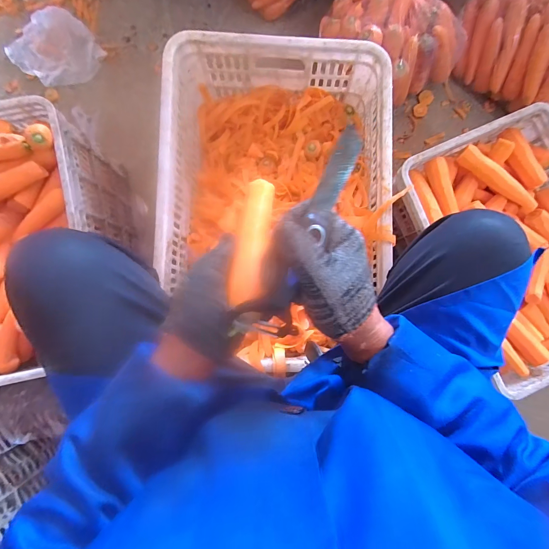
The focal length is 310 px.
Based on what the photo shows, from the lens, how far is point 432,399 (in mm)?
267

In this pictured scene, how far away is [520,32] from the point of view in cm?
76.7

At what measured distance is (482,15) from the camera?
0.801 meters

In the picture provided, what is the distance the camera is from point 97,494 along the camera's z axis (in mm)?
261

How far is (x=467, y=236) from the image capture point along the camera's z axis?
1.209 ft

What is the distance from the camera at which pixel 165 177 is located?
564mm

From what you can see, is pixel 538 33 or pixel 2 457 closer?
pixel 2 457

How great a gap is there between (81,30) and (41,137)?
0.563 m

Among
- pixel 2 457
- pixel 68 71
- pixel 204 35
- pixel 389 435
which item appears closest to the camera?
pixel 389 435

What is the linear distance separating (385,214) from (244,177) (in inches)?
12.82

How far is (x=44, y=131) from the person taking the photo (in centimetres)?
61.6

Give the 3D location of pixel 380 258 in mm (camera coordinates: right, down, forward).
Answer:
(198, -30, 555)

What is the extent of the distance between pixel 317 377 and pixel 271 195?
22.3 centimetres

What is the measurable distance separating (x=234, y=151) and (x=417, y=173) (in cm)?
41.8

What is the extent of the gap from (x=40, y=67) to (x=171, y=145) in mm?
684

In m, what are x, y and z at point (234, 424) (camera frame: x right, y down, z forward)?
(-0.033, 0.129, 0.267)

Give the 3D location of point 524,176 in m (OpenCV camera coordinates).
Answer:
(0.539, -0.211, 0.627)

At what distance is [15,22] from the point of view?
0.974 meters

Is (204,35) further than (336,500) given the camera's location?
Yes

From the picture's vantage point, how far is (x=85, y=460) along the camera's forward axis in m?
0.271

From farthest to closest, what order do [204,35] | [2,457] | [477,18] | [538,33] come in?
[477,18] > [538,33] > [2,457] > [204,35]

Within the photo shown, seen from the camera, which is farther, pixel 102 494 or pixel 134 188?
pixel 134 188

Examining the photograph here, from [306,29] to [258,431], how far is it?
3.749 ft
